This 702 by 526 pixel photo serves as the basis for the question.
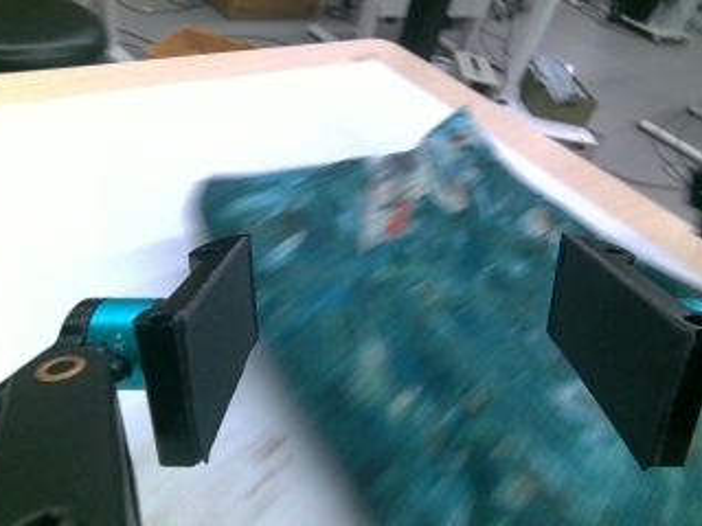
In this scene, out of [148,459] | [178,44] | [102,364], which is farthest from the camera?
[178,44]

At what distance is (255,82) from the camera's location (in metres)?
0.38

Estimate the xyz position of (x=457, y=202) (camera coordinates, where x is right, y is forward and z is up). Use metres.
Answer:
(0.067, 0.296, 0.038)

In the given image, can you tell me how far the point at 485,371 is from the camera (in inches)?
8.47

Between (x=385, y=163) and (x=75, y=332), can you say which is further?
(x=385, y=163)

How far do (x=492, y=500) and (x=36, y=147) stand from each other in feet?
0.95

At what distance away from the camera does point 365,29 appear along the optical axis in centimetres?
206.9

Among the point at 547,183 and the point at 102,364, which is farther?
the point at 547,183

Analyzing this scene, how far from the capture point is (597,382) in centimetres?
9.1

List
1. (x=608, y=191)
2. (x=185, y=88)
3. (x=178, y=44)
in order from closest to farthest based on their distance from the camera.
(x=185, y=88)
(x=608, y=191)
(x=178, y=44)

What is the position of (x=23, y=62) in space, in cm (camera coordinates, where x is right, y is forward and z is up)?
(-54.7, 80.2, 33.6)

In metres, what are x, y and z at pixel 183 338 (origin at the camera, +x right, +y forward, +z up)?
(-0.025, 0.073, -0.011)

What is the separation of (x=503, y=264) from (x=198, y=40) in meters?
1.72

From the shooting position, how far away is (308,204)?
24.8 centimetres

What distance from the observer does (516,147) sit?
41.4cm

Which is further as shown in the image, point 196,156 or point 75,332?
point 196,156

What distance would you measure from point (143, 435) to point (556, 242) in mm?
247

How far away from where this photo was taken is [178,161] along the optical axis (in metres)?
0.29

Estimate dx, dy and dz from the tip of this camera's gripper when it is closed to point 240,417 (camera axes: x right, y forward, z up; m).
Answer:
(-0.053, 0.066, -0.055)

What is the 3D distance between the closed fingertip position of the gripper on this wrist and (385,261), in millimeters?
141

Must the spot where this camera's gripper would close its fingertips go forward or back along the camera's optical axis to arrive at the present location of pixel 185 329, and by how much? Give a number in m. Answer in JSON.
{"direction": "back", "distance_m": 0.038}

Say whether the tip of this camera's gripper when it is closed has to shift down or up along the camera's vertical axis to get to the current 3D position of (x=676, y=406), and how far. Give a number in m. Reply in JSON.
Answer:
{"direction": "down", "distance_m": 0.020}

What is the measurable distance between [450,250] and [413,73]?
0.32 meters

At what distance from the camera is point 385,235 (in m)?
0.27

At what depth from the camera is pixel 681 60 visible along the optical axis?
3484 mm

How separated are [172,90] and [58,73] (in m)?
0.09

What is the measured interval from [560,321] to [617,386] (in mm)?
28
